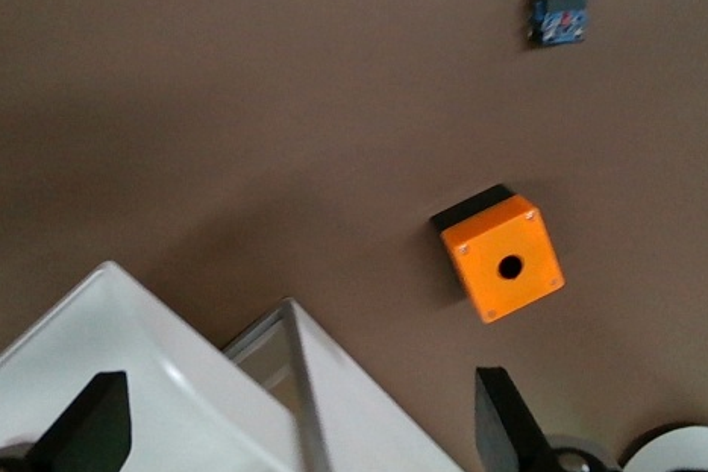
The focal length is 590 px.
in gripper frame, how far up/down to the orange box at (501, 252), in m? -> It's 0.042 m down.
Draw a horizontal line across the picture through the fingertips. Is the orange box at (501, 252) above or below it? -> In the picture, the orange box at (501, 252) is above the fingertips.
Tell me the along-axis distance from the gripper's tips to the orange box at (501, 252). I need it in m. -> It's 0.289 m.
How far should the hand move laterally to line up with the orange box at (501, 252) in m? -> It comes to 0.138 m to the right.
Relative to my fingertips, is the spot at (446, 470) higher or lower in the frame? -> In the frame, the spot at (446, 470) appears lower than the fingertips.
